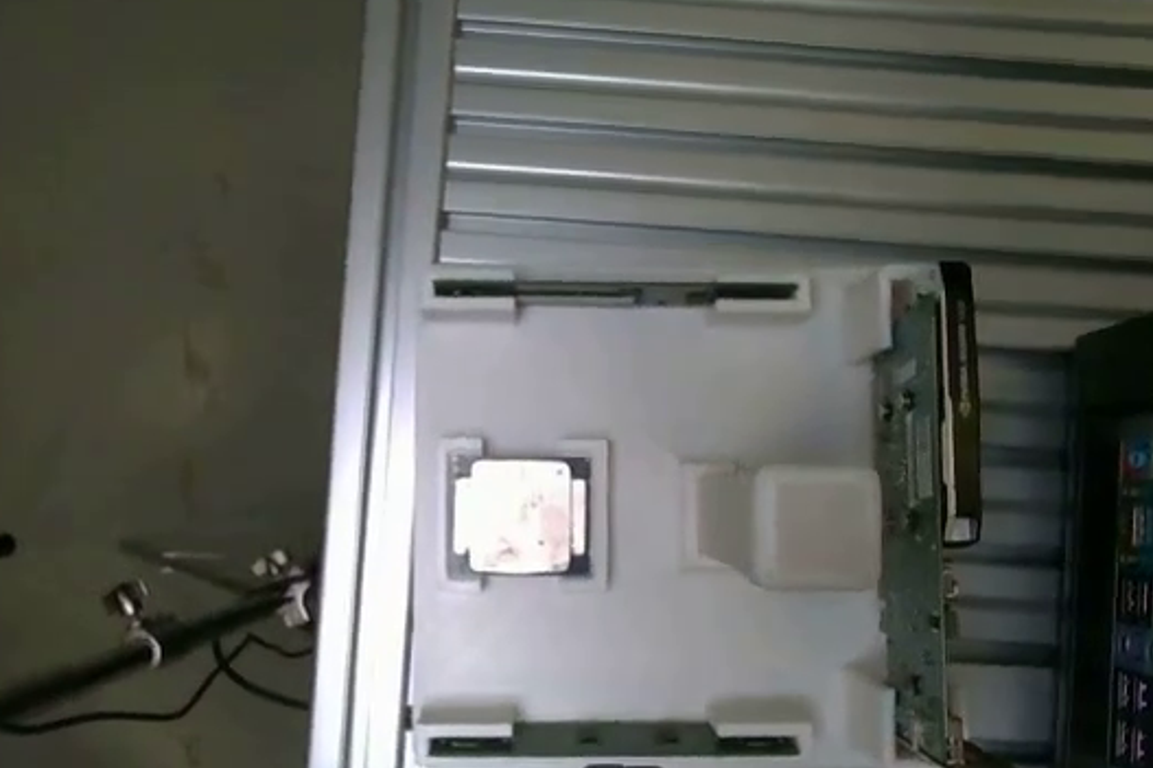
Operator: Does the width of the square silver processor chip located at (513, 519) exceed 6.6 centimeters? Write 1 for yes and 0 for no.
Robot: 0
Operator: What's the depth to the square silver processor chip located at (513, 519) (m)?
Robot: 0.323 meters.
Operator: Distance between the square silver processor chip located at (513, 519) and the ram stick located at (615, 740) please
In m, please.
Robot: 0.090 meters.
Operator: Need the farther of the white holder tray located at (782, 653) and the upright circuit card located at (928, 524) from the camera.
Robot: The white holder tray.
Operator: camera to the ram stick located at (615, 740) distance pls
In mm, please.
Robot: 318 millimeters.
